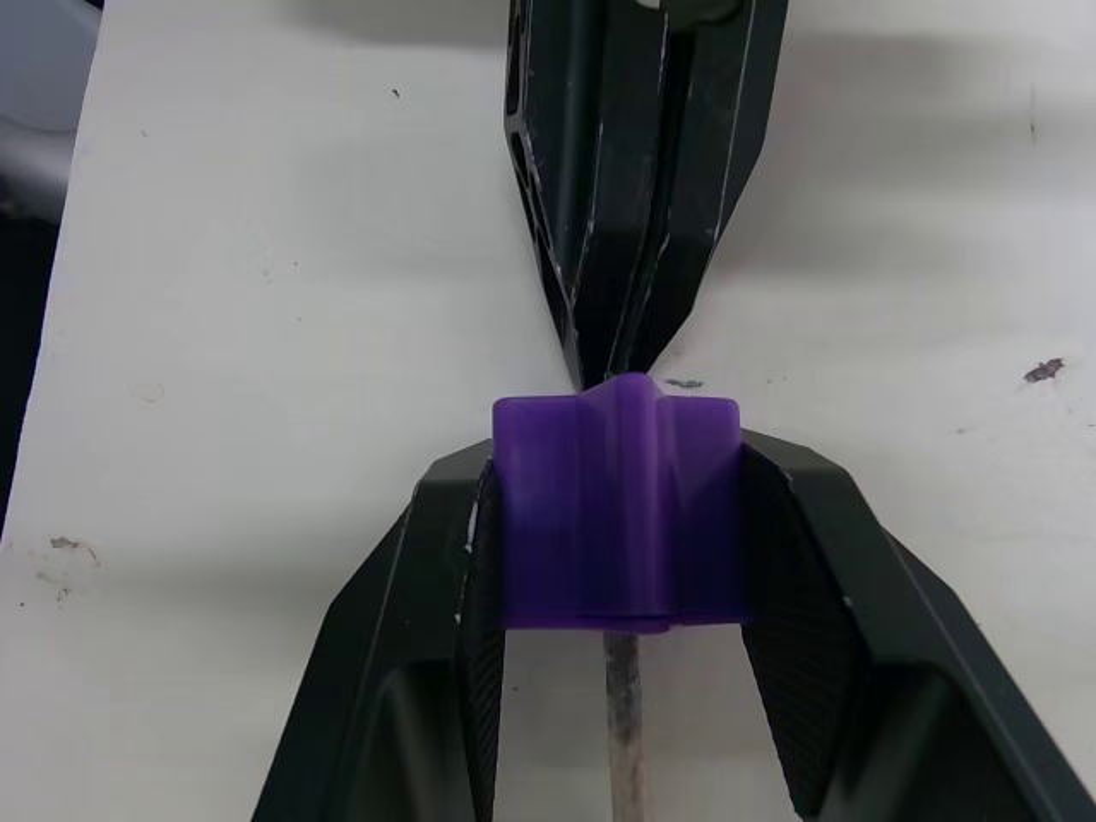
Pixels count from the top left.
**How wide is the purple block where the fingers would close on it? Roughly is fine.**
29 millimetres

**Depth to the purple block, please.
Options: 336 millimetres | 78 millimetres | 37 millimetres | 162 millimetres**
78 millimetres

